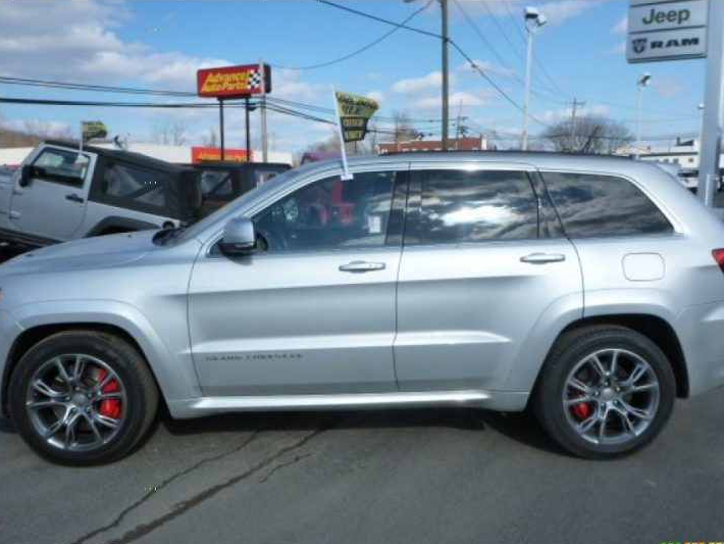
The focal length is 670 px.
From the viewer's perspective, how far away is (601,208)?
414 centimetres

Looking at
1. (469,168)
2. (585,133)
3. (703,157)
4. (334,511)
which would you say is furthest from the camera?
(585,133)

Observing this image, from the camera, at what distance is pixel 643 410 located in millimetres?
4107

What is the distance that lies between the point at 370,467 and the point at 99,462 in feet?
5.35

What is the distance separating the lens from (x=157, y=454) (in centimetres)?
418

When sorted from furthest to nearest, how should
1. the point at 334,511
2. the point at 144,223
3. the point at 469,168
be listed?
the point at 144,223 → the point at 469,168 → the point at 334,511

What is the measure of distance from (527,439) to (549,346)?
81cm

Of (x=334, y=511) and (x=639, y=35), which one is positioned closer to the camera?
(x=334, y=511)

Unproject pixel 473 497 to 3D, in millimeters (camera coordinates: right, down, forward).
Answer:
(605, 1221, 3638)

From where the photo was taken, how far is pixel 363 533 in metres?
3.27

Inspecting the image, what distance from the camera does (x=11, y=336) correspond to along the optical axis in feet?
12.7

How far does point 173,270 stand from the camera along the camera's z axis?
12.7 feet

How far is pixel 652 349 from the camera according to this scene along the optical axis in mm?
4026

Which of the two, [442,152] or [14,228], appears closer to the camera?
[442,152]

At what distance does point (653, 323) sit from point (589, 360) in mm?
468

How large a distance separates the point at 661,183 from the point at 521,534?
2325 millimetres

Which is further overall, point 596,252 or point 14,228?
point 14,228

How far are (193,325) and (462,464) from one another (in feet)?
5.91

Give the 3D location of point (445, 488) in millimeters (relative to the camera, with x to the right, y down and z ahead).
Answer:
(463, 1205, 3741)

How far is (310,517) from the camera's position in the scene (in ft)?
11.2

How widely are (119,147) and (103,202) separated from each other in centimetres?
461

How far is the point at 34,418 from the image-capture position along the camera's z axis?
3951 millimetres

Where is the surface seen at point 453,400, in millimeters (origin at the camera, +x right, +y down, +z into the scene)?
(545, 768, 4018)
